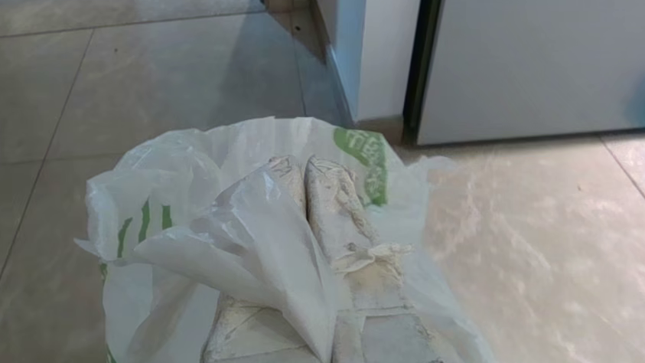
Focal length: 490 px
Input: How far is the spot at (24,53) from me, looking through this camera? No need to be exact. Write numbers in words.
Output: Five feet
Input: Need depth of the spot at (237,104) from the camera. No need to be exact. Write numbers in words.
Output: Four feet
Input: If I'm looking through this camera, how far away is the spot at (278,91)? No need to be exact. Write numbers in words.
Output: Four feet
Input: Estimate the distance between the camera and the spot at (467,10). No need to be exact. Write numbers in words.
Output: Three feet
